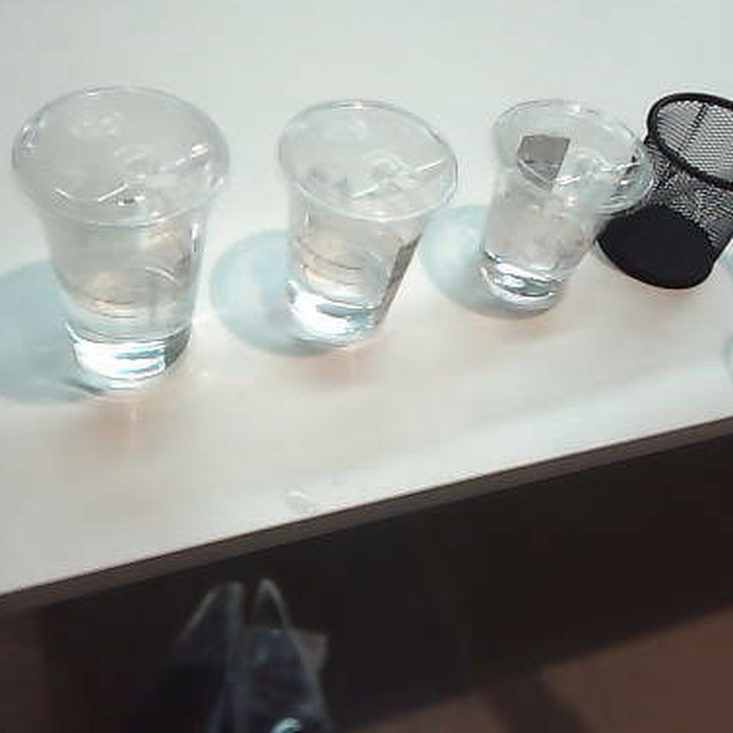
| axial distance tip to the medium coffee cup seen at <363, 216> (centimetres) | 33.1 |
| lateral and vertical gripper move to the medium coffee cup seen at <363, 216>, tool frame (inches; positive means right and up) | [0.8, -4.3] |
